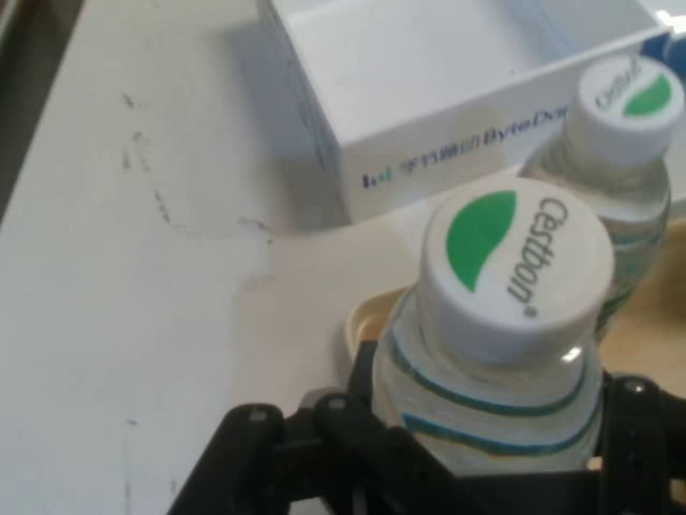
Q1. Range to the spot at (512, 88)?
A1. About 0.343 meters from the camera.

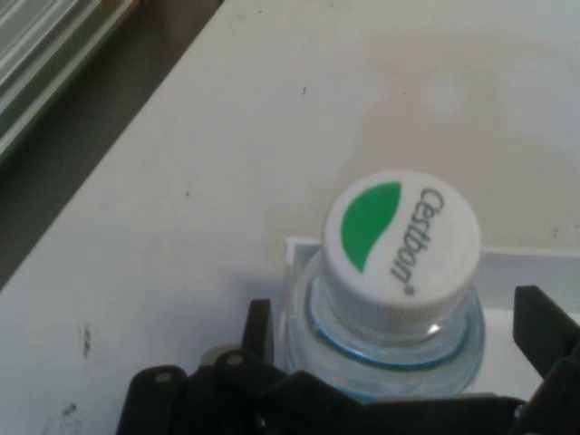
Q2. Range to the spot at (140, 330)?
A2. About 0.292 meters from the camera.

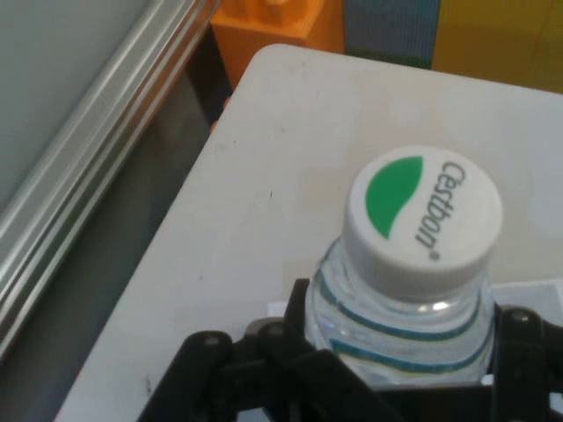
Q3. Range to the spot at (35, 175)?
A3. About 0.547 meters from the camera.

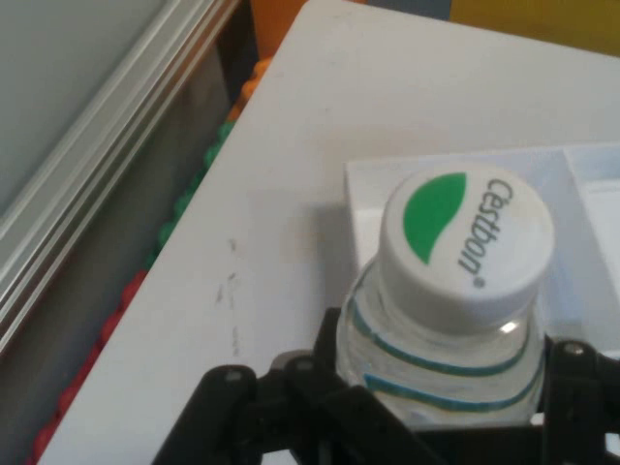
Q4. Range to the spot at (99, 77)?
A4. About 0.672 meters from the camera.

